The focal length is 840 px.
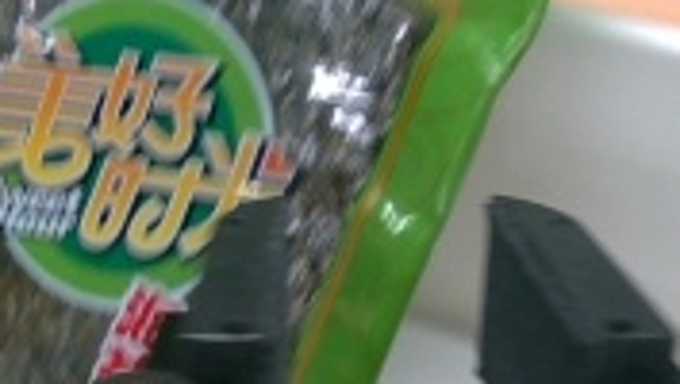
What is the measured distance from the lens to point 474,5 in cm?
12.3

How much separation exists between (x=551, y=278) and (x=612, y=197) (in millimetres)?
77

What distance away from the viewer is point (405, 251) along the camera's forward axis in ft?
0.393

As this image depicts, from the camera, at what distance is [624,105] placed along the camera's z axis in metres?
0.138

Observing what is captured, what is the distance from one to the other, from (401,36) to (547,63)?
0.028 meters

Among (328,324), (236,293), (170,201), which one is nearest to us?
(236,293)

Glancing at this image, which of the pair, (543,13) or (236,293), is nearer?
(236,293)

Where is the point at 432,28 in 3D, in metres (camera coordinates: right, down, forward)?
(0.014, -0.024, 0.124)

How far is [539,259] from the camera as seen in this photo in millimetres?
82

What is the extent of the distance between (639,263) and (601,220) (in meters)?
0.011

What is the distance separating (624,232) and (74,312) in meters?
0.097

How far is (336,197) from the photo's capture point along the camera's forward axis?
12.5 centimetres

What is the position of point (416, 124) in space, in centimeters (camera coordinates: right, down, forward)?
(1.1, -1.0, 12.3)

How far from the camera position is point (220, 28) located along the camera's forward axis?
13.2 centimetres

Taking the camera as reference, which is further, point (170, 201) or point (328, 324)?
point (170, 201)

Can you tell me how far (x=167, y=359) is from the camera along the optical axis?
0.077 meters

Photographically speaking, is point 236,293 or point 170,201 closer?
point 236,293

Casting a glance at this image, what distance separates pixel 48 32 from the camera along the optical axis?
137mm

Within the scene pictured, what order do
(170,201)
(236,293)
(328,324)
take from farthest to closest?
(170,201) → (328,324) → (236,293)

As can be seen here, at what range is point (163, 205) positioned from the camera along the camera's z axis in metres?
0.132

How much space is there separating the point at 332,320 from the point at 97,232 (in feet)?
0.147

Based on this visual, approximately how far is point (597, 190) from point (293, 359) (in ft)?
0.231

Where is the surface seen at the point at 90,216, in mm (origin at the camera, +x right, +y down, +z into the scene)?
(-40, 4, 134)
